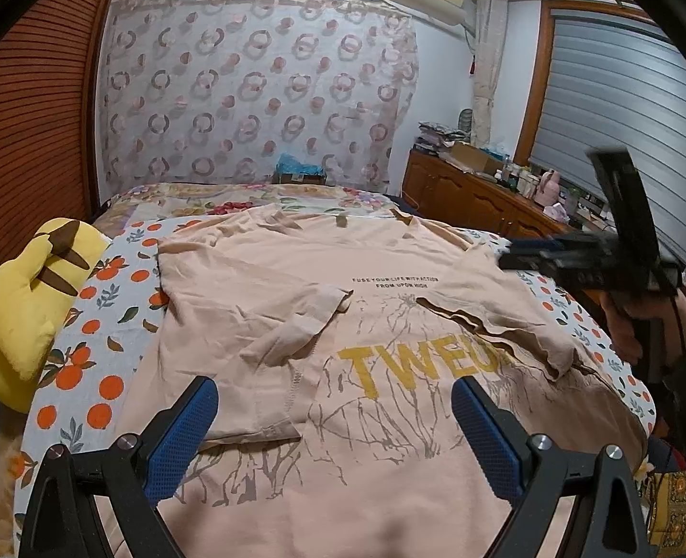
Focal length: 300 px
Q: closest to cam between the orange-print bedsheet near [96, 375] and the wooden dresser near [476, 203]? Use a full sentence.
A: Out of the orange-print bedsheet near [96, 375] and the wooden dresser near [476, 203], closest to the camera is the orange-print bedsheet.
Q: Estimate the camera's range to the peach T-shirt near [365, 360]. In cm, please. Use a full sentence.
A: Measured from the camera, the peach T-shirt near [365, 360] is 20.7 cm away.
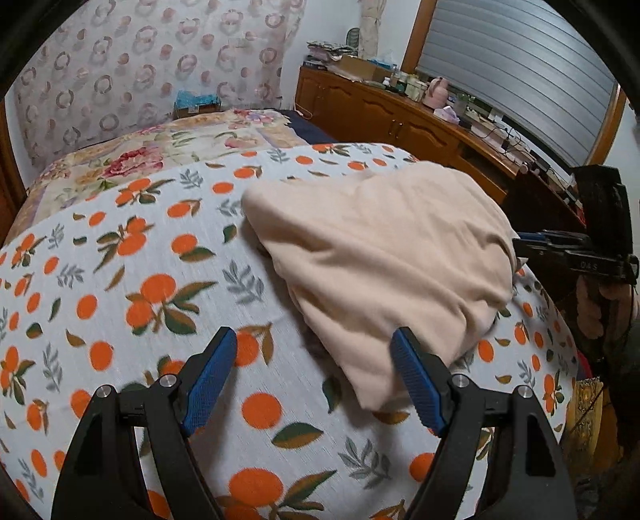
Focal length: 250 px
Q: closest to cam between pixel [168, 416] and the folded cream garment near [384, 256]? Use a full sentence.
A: Out of pixel [168, 416] and the folded cream garment near [384, 256], closest to the camera is pixel [168, 416].
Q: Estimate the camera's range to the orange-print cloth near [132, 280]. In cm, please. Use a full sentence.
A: Measured from the camera, the orange-print cloth near [132, 280] is 13.5 cm away.
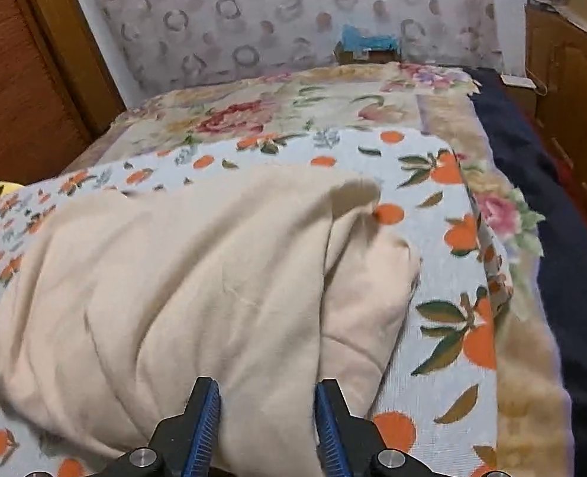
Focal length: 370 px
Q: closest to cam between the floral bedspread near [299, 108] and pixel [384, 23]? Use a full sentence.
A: Out of the floral bedspread near [299, 108] and pixel [384, 23], closest to the camera is the floral bedspread near [299, 108].
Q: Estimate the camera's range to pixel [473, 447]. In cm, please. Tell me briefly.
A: Measured from the camera, pixel [473, 447] is 12.4 cm away.
